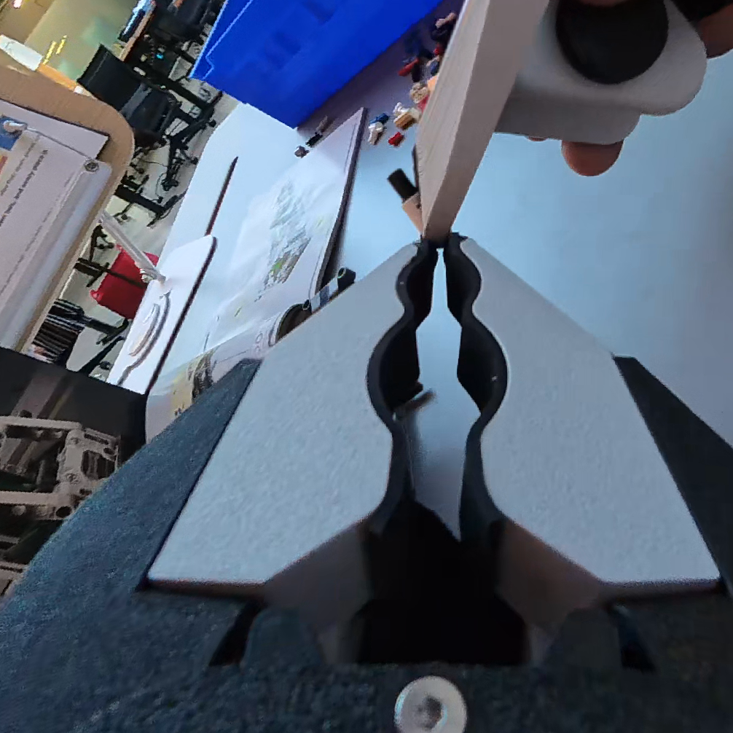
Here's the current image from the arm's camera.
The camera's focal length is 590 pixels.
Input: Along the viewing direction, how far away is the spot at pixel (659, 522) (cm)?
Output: 6.9
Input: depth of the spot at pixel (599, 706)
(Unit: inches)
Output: 2.0
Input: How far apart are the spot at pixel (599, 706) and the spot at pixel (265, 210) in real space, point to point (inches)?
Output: 20.8
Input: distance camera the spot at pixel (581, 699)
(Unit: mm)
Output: 52
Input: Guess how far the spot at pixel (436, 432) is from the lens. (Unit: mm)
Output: 251
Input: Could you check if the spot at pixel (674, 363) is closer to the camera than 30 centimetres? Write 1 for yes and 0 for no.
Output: 1
